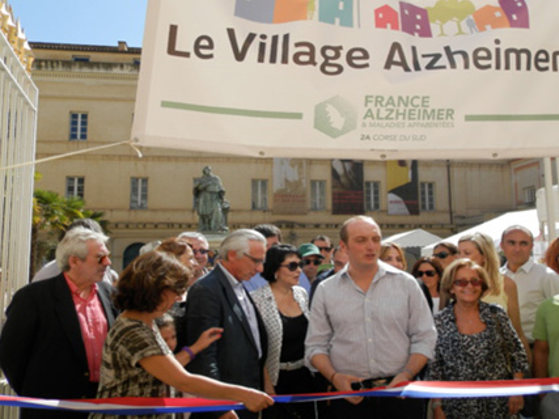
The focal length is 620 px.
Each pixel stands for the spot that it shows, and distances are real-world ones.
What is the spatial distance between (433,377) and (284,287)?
1.25 metres

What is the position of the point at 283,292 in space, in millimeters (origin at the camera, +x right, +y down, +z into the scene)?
(29, 596, 4441)

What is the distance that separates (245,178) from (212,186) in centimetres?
1065

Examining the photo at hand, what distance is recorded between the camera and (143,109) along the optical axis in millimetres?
2861

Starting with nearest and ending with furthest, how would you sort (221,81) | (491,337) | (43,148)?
(221,81)
(491,337)
(43,148)

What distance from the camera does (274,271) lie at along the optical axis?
14.5ft

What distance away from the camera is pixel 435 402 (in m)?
3.70

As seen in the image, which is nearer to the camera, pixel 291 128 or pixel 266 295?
pixel 291 128

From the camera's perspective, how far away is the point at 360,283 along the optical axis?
3.46 meters

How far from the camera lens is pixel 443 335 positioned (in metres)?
3.74

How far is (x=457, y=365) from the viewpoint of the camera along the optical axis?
363 cm

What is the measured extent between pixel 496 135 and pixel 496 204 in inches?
1188

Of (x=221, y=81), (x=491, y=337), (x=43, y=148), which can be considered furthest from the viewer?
(x=43, y=148)

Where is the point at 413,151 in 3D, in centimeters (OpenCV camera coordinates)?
(67, -29, 308)

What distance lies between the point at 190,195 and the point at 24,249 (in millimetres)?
25466

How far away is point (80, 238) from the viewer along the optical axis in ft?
11.2

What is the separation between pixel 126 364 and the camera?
107 inches

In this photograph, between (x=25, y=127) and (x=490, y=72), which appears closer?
(x=490, y=72)

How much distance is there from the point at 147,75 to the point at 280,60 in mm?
644

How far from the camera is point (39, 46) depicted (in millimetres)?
32294

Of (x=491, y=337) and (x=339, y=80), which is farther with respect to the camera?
(x=491, y=337)

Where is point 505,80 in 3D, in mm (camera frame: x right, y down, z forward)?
(1171, -667, 3147)

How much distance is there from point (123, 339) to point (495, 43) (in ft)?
7.70
